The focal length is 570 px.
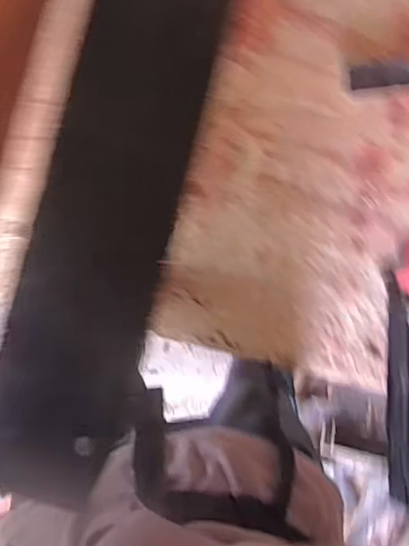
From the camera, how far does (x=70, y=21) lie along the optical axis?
285mm

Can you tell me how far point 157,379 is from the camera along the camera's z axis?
5.196 feet

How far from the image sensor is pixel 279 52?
30.73 inches

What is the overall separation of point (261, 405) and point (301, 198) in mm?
302

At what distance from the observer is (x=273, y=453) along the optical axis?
22.04 inches

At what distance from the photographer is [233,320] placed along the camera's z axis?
0.865 meters

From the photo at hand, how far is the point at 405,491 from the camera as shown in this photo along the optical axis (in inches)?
28.02

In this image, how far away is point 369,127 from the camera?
2.701 ft

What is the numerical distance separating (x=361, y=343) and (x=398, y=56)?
0.429m

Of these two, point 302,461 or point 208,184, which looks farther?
point 208,184

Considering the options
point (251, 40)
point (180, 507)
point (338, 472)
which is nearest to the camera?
point (180, 507)

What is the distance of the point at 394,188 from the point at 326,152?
11.7 cm

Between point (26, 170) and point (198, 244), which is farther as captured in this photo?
point (198, 244)

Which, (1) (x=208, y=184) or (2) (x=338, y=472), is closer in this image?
(1) (x=208, y=184)

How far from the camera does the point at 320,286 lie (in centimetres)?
86.6

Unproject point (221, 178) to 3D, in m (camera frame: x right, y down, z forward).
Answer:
(0.025, -0.137, 0.823)

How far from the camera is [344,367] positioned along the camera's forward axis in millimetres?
893

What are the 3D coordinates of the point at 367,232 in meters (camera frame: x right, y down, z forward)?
(0.243, -0.062, 0.850)

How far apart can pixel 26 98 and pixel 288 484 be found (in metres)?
0.403

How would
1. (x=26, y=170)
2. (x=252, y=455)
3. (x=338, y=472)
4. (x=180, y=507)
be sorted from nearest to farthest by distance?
(x=26, y=170)
(x=180, y=507)
(x=252, y=455)
(x=338, y=472)

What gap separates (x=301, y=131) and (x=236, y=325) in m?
0.300

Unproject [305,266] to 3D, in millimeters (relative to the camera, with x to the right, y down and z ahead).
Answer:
(152, -10, 857)

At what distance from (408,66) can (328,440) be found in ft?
3.563
